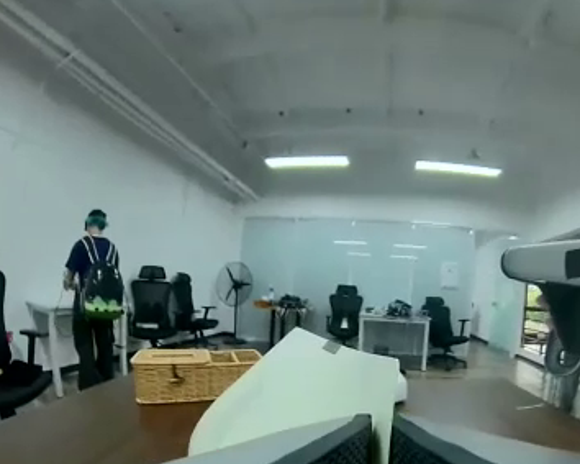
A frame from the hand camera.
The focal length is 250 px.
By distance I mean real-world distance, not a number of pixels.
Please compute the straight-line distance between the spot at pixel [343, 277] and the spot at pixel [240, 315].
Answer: About 2.03m
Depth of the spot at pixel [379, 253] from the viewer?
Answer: About 4.06m
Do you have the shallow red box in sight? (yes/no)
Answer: No
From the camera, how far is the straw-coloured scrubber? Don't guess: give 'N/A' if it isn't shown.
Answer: N/A
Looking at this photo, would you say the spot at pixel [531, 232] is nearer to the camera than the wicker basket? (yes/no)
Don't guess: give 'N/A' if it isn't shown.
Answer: No
